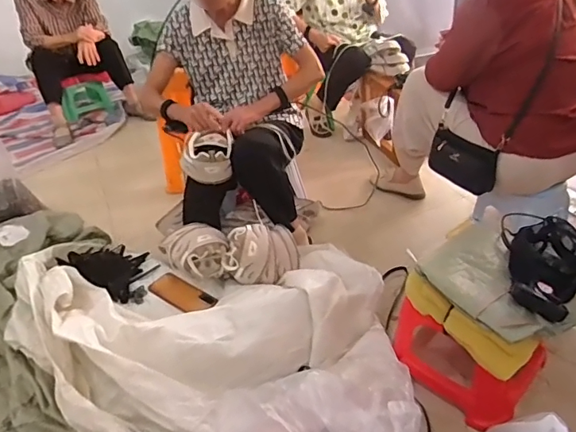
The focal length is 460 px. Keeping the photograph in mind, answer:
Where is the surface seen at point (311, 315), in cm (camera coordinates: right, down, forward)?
(5.8, 23.5, 110.6)

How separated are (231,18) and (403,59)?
0.89m

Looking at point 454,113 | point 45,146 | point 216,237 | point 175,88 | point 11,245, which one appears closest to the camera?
point 216,237

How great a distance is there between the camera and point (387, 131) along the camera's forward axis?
6.614 feet

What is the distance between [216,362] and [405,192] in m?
1.03

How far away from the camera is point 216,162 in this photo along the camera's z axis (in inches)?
48.40

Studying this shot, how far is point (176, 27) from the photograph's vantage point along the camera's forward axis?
4.782 ft

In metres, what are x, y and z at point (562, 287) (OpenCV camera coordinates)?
(0.549, 0.143, 0.876)

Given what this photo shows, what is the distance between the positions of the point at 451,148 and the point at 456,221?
49.8 centimetres

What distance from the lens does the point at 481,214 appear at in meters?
1.55

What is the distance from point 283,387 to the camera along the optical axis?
857mm

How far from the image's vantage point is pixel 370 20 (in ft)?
7.55

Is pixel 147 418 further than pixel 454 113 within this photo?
No

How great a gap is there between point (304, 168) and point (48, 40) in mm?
1442

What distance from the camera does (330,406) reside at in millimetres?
834

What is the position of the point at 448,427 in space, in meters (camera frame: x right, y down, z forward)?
(0.351, 0.462, 0.990)

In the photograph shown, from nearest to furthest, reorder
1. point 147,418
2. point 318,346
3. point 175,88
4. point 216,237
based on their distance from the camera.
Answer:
point 147,418 → point 318,346 → point 216,237 → point 175,88

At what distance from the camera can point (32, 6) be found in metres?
2.46

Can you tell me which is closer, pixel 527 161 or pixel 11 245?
pixel 527 161

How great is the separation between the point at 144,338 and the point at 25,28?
2.16 m

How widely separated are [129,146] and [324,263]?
5.213 ft

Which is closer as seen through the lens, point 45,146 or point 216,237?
point 216,237

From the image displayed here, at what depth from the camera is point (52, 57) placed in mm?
2533
